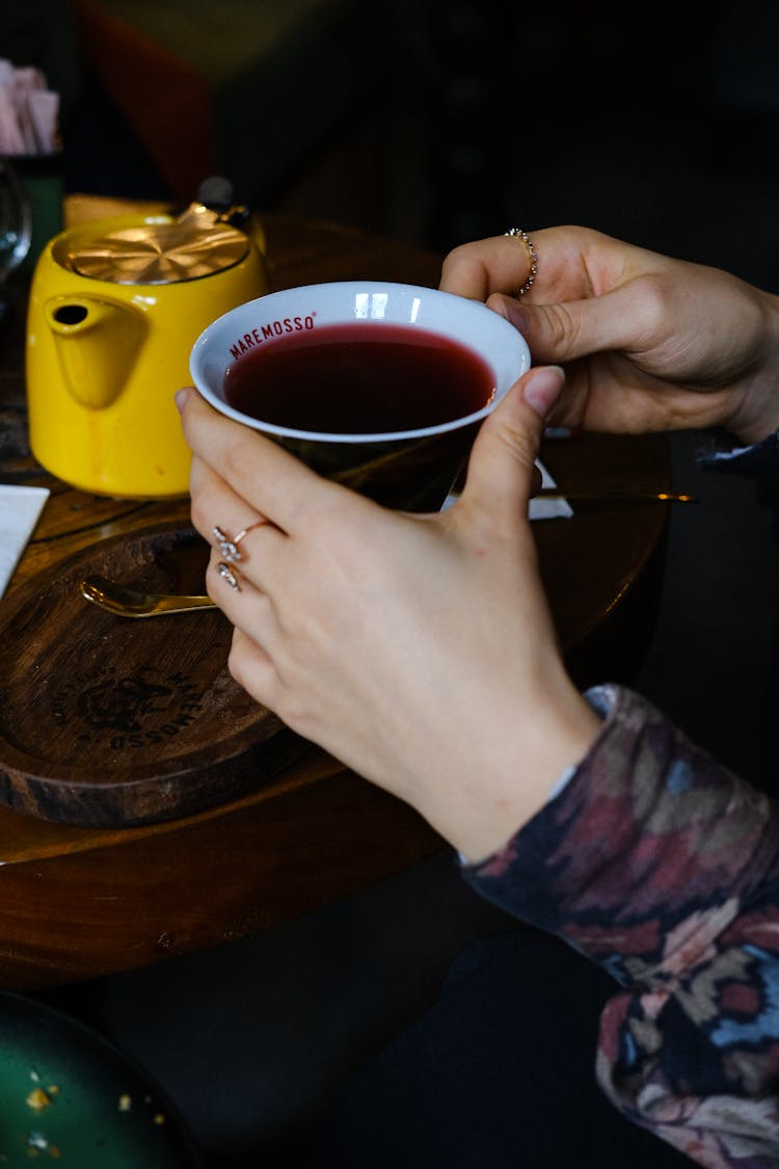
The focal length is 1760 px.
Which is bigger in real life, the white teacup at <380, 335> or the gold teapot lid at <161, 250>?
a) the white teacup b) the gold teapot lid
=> a)
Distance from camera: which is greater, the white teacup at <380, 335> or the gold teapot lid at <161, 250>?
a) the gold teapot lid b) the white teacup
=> a)
